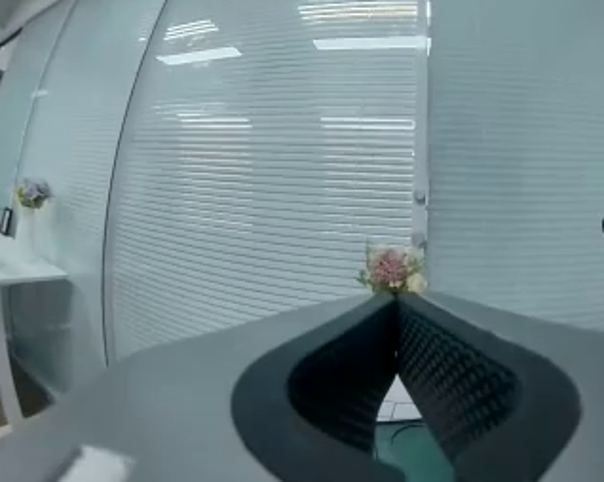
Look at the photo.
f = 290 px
Which has the larger distance to the camera, point column 515, row 219 or point column 219, row 93? Answer in a sentence.
Answer: The more distant is point column 219, row 93.
What depth does the camera see point column 149, row 57 at? Tell me briefly.
Answer: Somewhere near 106.7 cm.
What's the z-distance of point column 454, row 59 from the camera? Tell me briefly.
Answer: 60.1 cm, roughly.
depth of point column 264, row 270
Tell me briefly.
Answer: Approximately 85.3 cm.
Distance, point column 219, row 93 to point column 515, row 219? Answer in a sentence.
Answer: It comes to 98.8 cm.
Looking at this photo, what's the depth of point column 310, row 105? Tell me briefly.
Answer: Estimated at 77.7 cm.
